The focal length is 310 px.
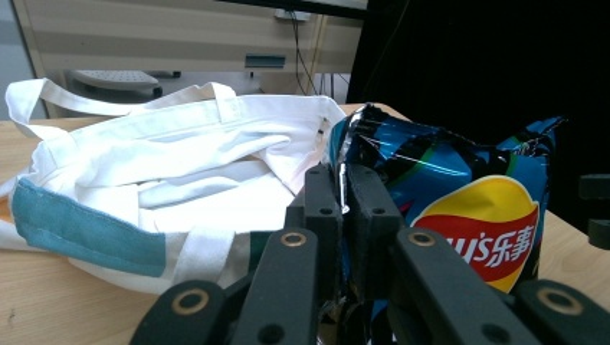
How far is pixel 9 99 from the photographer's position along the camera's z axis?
28.6cm

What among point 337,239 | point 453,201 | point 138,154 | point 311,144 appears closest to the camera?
point 337,239

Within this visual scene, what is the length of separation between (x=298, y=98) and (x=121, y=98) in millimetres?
1642

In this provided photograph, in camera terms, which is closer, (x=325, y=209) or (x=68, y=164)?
(x=325, y=209)

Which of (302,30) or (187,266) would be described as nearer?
(187,266)

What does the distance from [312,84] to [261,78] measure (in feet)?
1.775

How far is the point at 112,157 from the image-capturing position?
0.309 m

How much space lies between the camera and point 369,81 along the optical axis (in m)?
1.504

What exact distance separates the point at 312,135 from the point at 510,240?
28.3 cm

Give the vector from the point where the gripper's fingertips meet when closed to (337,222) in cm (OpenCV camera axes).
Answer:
(-0.1, 0.6, -3.1)

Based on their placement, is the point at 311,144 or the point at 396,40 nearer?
the point at 311,144

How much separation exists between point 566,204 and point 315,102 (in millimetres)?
1198

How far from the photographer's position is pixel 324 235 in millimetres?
83

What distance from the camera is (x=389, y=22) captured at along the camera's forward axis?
135.7 cm

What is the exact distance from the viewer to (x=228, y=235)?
0.569 feet

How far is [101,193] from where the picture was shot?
11.62 inches

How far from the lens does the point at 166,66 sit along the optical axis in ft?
4.394

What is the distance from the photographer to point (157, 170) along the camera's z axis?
33.0 cm

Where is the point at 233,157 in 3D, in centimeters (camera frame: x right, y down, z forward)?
(-8.4, -1.8, 36.5)

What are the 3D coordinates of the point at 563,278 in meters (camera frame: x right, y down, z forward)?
(0.297, 0.122, 0.357)

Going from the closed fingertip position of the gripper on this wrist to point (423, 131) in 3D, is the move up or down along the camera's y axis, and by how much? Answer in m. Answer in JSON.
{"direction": "up", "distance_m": 0.024}

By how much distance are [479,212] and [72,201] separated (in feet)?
0.660

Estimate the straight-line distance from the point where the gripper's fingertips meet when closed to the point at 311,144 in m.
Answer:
0.291

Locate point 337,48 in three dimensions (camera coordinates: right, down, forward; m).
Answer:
(0.169, -0.657, 1.642)

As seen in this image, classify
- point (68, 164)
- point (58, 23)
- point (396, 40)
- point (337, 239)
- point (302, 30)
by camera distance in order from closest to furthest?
point (337, 239) → point (68, 164) → point (58, 23) → point (396, 40) → point (302, 30)

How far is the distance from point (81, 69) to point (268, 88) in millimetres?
1062

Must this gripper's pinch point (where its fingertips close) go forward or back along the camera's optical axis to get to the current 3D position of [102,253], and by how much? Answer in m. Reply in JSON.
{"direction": "forward", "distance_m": 0.057}
